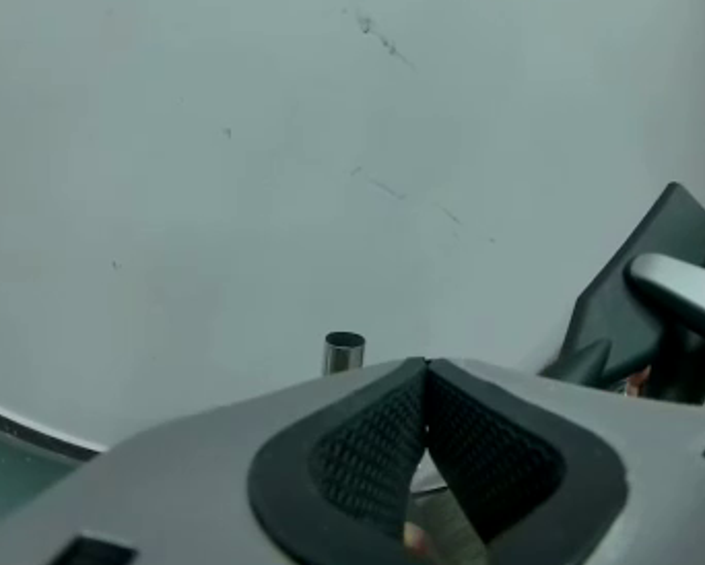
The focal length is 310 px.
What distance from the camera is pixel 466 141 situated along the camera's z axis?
0.394m

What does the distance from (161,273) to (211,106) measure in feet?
0.768

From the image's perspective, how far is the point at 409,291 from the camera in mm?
548

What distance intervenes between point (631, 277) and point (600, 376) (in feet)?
0.222

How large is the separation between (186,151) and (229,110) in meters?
0.070

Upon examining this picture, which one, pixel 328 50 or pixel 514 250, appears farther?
pixel 514 250

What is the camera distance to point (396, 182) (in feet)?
1.355

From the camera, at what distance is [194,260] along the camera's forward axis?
0.420m

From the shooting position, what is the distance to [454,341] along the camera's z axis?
684 millimetres

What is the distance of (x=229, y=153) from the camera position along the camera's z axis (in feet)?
1.131

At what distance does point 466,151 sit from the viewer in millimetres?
404

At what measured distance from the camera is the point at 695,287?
0.114 metres

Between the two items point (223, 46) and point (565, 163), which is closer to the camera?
point (223, 46)

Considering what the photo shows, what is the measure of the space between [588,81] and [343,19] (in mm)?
433

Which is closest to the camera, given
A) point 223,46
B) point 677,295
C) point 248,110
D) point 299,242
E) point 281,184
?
point 677,295

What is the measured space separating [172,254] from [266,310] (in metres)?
0.160

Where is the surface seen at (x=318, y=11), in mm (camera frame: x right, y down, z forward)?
(-53, -285, 262)

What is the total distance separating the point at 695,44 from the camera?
0.316 m

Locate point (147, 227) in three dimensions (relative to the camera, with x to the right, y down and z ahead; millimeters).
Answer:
(-263, -58, 377)

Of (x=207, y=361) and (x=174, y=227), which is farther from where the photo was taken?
(x=207, y=361)

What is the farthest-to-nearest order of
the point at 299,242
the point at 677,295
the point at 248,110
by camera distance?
the point at 299,242 → the point at 248,110 → the point at 677,295

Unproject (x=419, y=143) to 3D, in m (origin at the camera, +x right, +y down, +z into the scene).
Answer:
(0.085, -0.186, 0.382)

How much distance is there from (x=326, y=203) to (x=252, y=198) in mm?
95
